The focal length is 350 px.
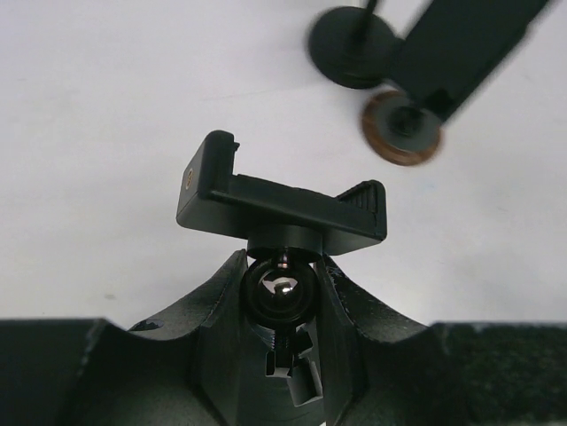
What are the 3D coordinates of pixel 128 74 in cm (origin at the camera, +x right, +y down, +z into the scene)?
(-16.1, -14.7, 35.3)

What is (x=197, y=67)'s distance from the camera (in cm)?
36.7

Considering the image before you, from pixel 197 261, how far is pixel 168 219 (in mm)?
46

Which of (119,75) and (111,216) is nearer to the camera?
(111,216)

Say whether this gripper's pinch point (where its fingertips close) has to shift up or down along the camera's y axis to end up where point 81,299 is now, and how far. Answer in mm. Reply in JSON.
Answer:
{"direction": "down", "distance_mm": 47}

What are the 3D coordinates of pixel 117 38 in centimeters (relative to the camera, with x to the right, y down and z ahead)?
(-17.9, -19.2, 36.7)

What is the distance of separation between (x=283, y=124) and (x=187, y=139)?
9.7 cm

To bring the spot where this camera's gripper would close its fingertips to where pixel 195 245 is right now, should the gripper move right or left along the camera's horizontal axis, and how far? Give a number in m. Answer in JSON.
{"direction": "left", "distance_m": 0.076}

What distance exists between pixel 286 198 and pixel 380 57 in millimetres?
344

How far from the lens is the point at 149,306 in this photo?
279mm

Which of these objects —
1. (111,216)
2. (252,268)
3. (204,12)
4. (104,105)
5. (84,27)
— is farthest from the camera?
(204,12)

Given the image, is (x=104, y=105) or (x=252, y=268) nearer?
(x=252, y=268)

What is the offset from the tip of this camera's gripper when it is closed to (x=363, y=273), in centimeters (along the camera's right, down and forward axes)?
(7.2, 3.2, 16.4)

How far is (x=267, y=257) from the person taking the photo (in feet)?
0.396

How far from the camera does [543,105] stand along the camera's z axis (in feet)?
1.379

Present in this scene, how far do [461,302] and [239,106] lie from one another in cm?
28.6

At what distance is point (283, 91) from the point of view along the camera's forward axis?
1.220ft

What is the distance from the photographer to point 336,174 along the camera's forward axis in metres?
0.345

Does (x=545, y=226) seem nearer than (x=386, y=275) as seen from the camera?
No

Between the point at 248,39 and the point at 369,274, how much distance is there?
29.0 cm

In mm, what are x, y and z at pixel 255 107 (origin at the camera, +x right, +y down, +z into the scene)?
(-31, -115, 360)

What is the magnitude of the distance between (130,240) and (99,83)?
17.0cm

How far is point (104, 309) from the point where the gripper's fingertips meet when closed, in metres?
0.196

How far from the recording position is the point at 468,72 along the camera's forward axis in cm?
27.9

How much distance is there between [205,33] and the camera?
38.6 cm

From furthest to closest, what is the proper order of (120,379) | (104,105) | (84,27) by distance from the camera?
(84,27) → (104,105) → (120,379)

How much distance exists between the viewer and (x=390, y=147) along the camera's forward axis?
1.167 ft
